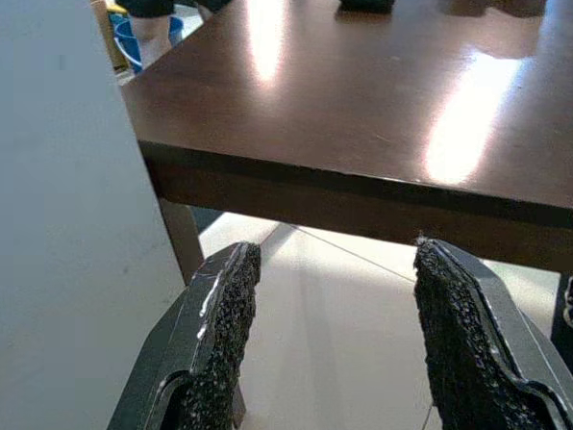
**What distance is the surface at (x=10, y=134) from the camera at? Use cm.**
Roughly 16.9 cm.

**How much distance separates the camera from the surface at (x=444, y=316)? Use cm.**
8.6 cm from the camera.

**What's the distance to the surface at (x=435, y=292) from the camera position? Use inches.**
Roughly 3.7 in.

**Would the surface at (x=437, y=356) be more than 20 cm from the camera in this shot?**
no

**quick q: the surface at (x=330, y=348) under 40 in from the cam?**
yes

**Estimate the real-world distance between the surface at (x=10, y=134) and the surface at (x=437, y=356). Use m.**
Estimated: 0.187 m.

